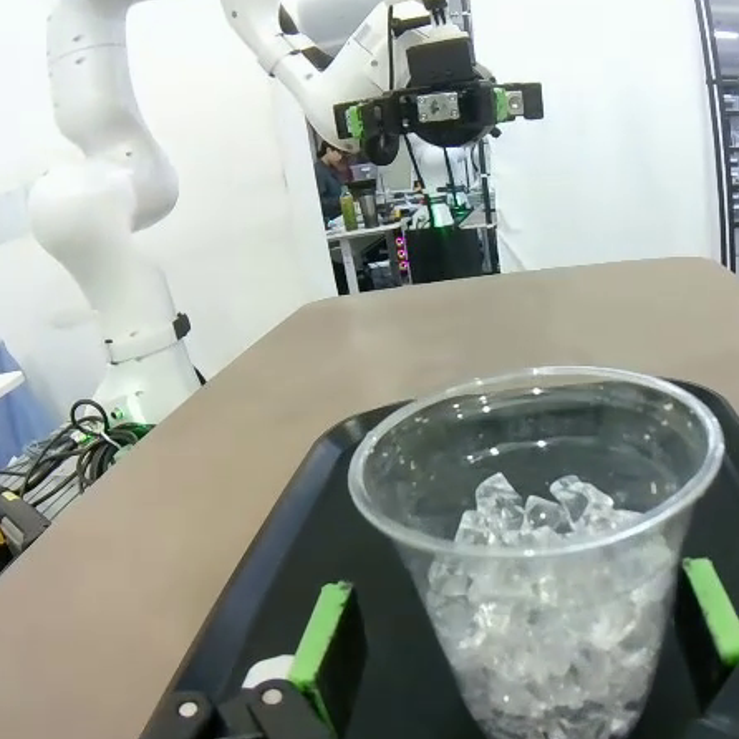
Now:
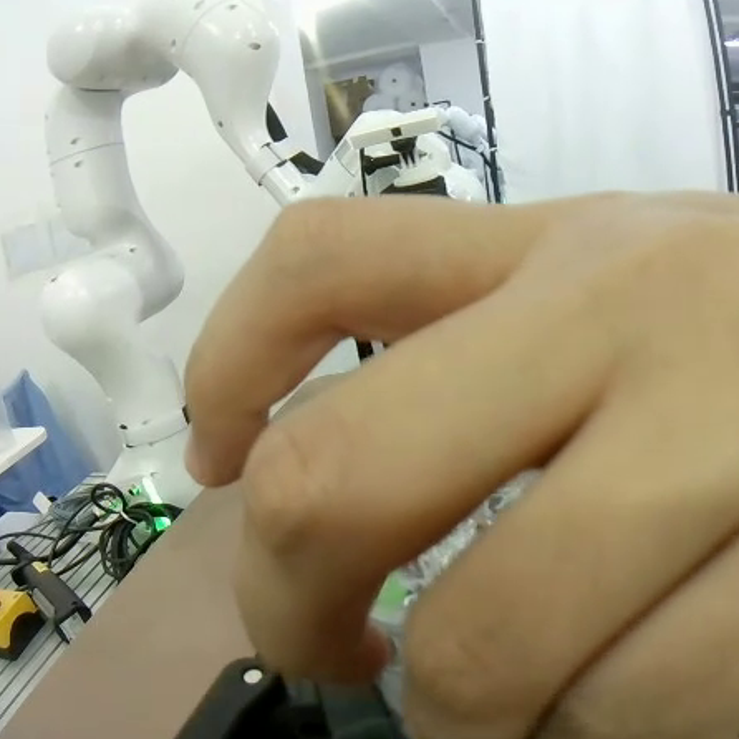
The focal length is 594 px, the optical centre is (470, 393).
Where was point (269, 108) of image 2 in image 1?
[282, 8]
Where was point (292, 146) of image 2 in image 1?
[304, 40]
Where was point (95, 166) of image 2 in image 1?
[96, 64]
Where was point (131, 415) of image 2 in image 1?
[118, 326]
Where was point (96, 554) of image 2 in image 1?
[74, 484]
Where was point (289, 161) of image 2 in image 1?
[301, 53]
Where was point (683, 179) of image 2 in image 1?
[669, 150]
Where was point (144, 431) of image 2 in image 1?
[132, 344]
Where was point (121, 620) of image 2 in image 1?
[100, 510]
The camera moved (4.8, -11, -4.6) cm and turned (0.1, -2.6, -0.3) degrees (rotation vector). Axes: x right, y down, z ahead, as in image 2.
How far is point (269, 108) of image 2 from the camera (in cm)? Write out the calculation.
Same point in image 1: (282, 8)
Lens distortion: too large to triangulate
Depth ≈ 61.9 cm
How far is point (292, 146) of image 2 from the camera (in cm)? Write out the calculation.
Same point in image 1: (304, 40)
Lens distortion: too large to triangulate
Depth ≈ 62.3 cm
